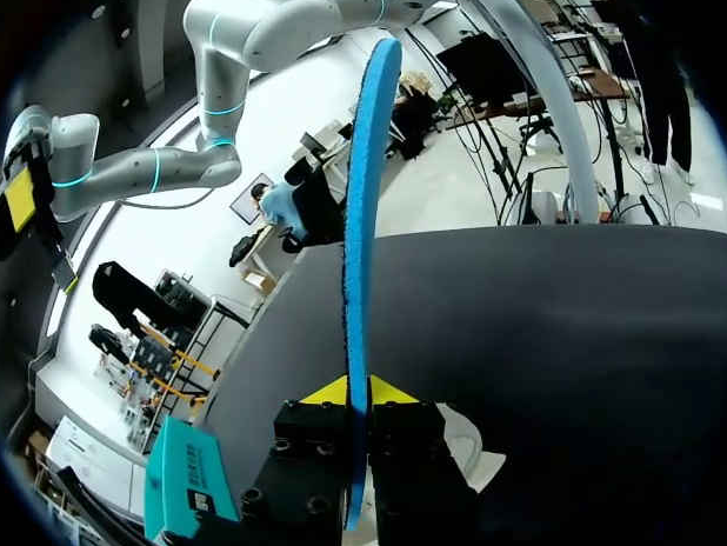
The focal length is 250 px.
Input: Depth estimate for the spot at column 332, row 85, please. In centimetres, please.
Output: Approximately 321.9 cm.
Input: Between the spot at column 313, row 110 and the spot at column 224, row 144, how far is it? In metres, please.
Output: ~3.445 m
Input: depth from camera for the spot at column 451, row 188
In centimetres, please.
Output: Close to 206.7 cm.
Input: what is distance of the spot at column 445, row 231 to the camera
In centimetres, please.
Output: I'd estimate 42.3 cm.
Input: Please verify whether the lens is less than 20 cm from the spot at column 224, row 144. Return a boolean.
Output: False
